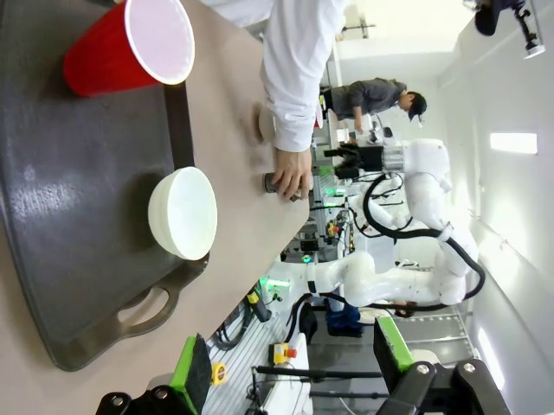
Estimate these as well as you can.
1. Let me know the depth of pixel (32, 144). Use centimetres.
Maybe 21.9 centimetres.
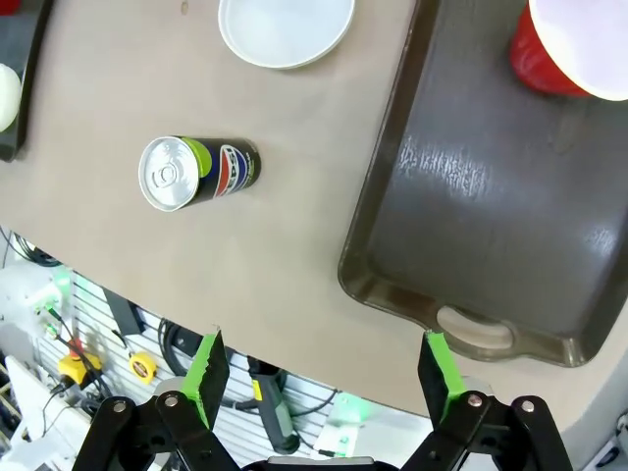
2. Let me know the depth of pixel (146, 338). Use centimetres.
Maybe 61.2 centimetres.
